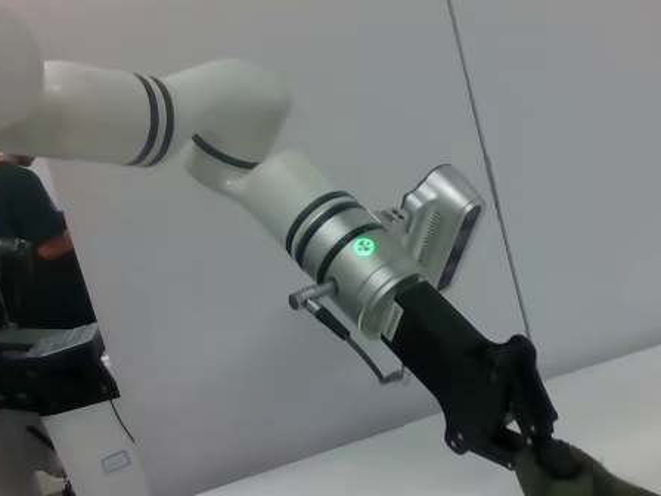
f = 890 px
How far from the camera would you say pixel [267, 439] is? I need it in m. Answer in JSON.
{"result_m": 0.870}
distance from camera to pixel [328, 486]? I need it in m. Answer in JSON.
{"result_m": 0.747}
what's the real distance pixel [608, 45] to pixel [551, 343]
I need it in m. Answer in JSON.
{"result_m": 0.309}
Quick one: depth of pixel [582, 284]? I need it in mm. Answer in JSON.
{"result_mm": 918}
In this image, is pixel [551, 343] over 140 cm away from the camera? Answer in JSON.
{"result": false}
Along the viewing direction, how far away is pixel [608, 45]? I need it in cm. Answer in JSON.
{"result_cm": 91.1}
